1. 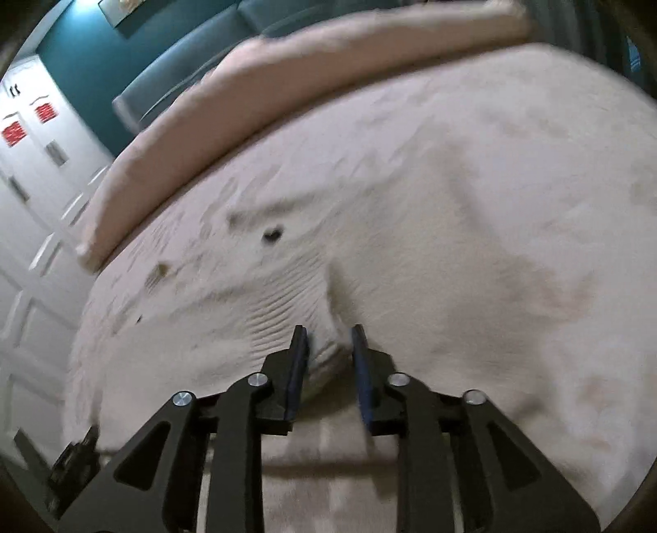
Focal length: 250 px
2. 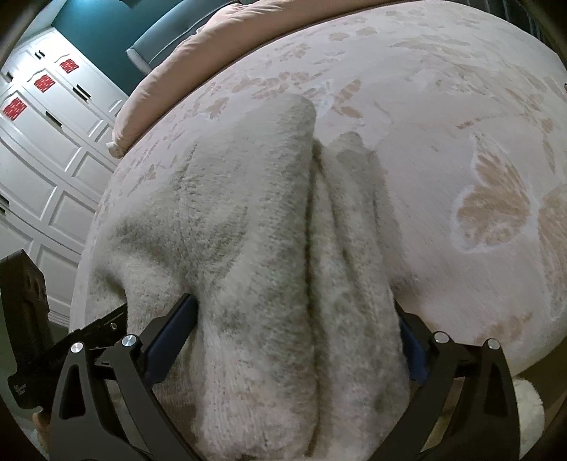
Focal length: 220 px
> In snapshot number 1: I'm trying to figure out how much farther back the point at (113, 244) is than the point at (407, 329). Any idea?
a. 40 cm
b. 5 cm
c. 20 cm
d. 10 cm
a
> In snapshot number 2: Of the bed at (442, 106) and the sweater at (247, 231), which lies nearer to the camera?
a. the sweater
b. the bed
a
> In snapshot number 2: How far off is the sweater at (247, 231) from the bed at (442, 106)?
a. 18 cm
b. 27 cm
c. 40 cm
a
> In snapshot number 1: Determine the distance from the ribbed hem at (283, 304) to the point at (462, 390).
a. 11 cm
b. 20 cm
a
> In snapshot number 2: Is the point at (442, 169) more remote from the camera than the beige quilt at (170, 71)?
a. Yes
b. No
b
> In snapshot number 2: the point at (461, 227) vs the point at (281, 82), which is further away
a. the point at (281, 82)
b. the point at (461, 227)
a
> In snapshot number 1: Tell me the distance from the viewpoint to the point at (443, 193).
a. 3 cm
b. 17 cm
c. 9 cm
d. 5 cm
b
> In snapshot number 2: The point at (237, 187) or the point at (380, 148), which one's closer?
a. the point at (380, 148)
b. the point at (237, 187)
b
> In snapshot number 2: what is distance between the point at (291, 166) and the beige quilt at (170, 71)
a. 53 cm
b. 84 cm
b
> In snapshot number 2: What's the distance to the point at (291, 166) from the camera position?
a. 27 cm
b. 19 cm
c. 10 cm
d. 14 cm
c
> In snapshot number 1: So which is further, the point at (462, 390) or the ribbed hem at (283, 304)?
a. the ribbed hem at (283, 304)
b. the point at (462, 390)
a
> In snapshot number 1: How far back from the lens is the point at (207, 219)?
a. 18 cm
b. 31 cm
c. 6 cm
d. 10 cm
b
